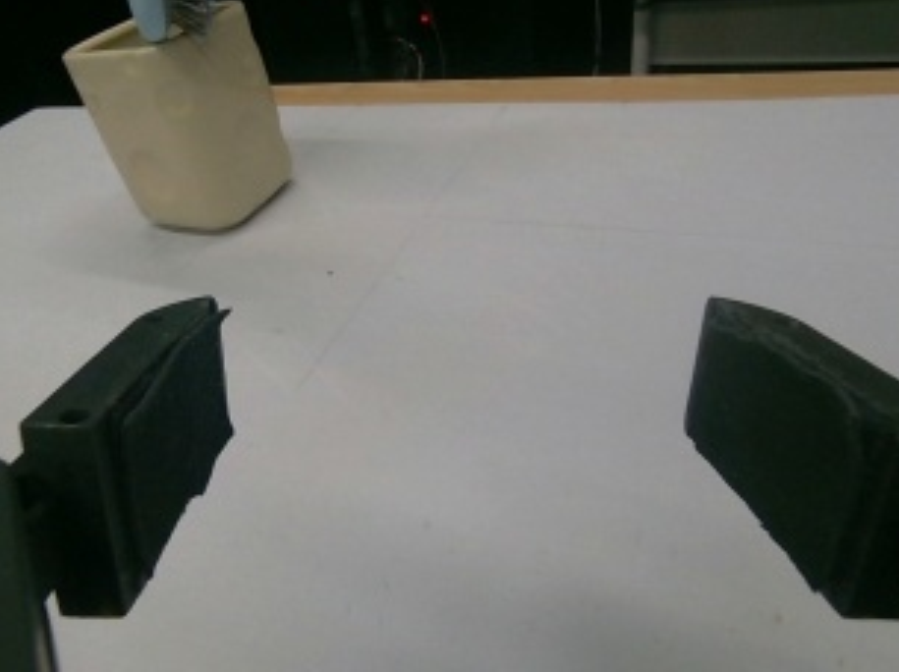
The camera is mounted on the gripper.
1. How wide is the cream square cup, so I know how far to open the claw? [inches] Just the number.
3.7
